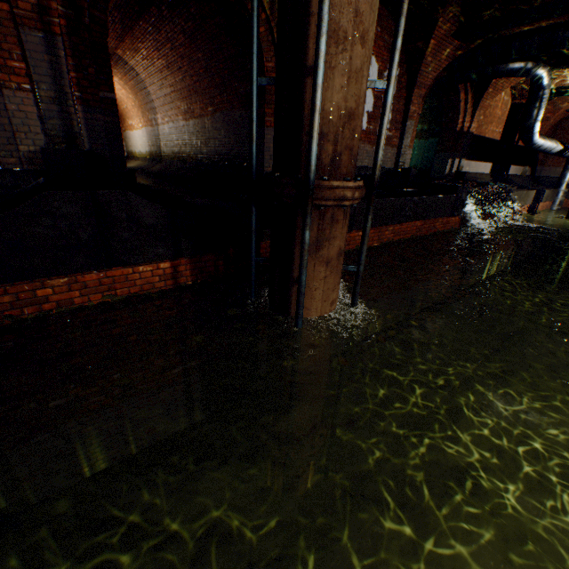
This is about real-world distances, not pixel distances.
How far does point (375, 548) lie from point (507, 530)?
97.2 inches

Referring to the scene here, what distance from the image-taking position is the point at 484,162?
15.2 metres

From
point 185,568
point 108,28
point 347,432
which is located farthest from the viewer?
point 347,432

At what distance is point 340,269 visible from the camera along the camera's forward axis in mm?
3893

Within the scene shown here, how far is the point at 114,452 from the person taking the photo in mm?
4883

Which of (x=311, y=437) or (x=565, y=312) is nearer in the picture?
(x=311, y=437)

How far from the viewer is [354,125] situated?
3055mm

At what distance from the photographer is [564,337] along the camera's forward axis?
11422 mm

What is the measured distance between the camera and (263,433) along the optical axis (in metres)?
5.07

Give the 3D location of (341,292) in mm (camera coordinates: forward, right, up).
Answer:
(7375, 1487, -219)

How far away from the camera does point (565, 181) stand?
17141mm

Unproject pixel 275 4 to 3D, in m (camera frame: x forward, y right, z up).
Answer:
(5.98, -0.20, 5.90)

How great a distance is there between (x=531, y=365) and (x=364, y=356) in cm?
630

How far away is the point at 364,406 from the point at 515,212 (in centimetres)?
1330

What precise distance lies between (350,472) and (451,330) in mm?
7240

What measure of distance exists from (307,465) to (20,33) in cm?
804

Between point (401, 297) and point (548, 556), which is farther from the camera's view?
point (401, 297)

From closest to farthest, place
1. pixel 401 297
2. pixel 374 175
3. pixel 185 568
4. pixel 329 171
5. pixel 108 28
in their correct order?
pixel 329 171, pixel 374 175, pixel 185 568, pixel 108 28, pixel 401 297

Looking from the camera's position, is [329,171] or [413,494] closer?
[329,171]

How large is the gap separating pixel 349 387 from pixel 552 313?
469 inches

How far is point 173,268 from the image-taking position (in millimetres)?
4414

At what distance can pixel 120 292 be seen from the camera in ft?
13.3

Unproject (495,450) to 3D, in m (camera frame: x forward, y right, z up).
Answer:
(6.80, 5.05, -3.97)
